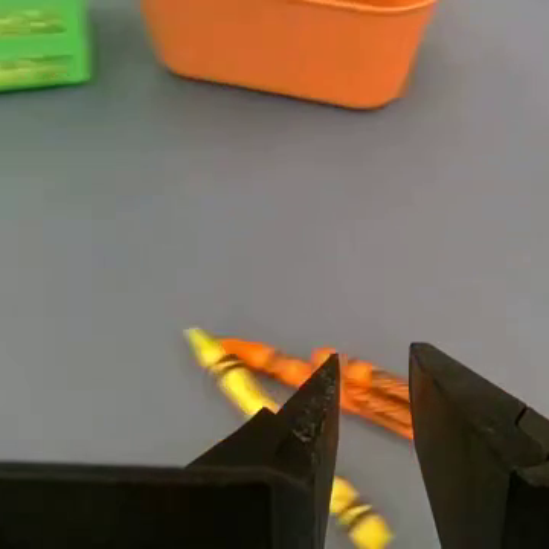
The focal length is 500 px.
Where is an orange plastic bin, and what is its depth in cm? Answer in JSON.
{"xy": [319, 51], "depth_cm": 23.1}
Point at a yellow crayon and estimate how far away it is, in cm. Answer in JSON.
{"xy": [366, 526], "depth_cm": 13.7}
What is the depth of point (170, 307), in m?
0.181
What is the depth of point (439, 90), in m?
0.272
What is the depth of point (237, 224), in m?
0.207
